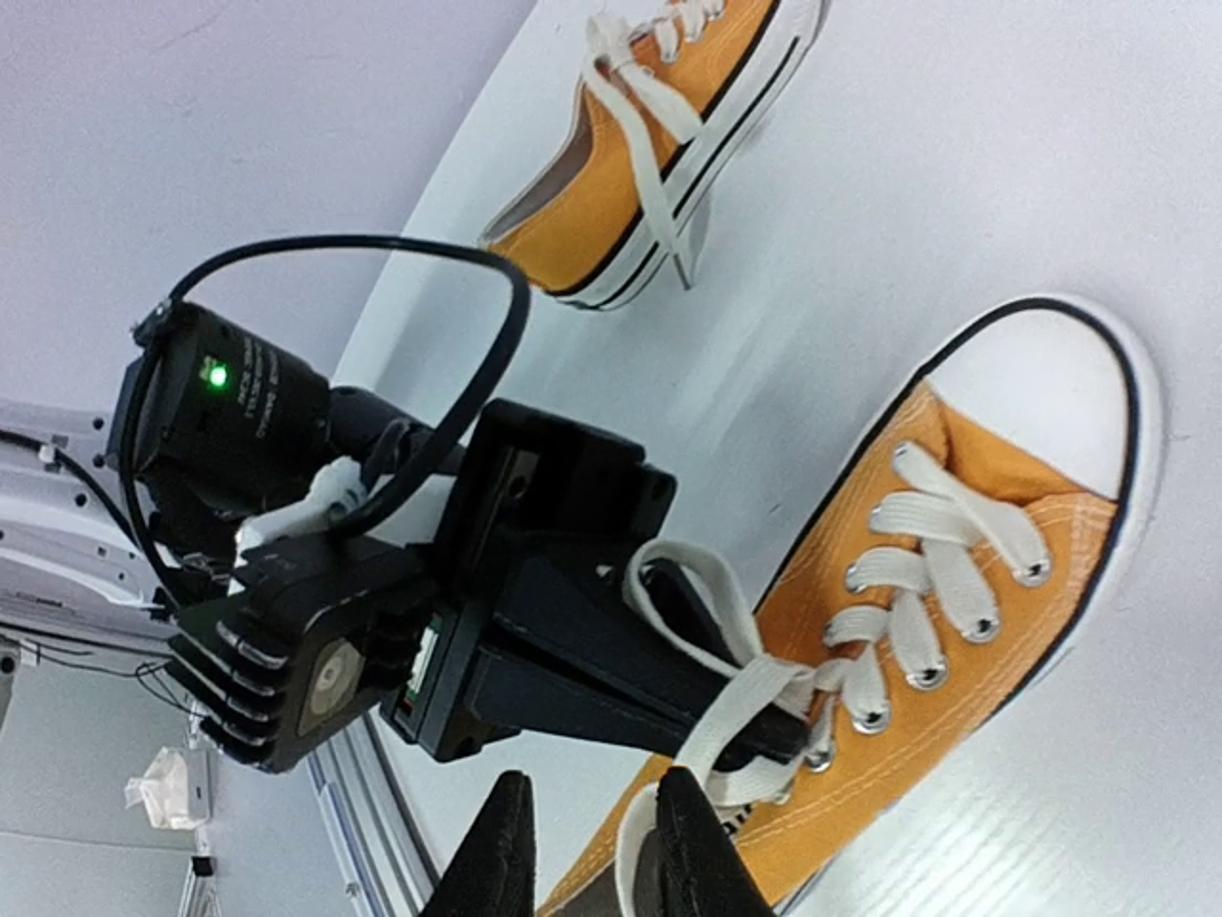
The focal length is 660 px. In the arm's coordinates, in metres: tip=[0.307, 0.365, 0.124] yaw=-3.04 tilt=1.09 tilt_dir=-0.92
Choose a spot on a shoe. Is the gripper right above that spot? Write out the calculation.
Shoe: at (982, 520)
Going straight down, the gripper lands at: (796, 760)
Error right in the picture ~ 0.046 m
Error up in the picture ~ 0.049 m
Picture right, in the arm's axes = (cos(yaw), sin(yaw)) = (cos(-3.04), sin(-3.04)) = (-0.995, -0.101)
Picture up, in the arm's axes = (-sin(yaw), cos(yaw)) = (0.101, -0.995)
Move = error right * picture right + error up * picture up = 0.046 * (-0.995, -0.101) + 0.049 * (0.101, -0.995) = (-0.041, -0.053) m
New position = tip + move = (0.307, 0.365) + (-0.041, -0.053) = (0.266, 0.312) m
Distance to move = sqrt((-0.041)**2 + (-0.053)**2) = 0.067 m
Lined up (within 0.02 m)? 0.067 >= 0.02, so no
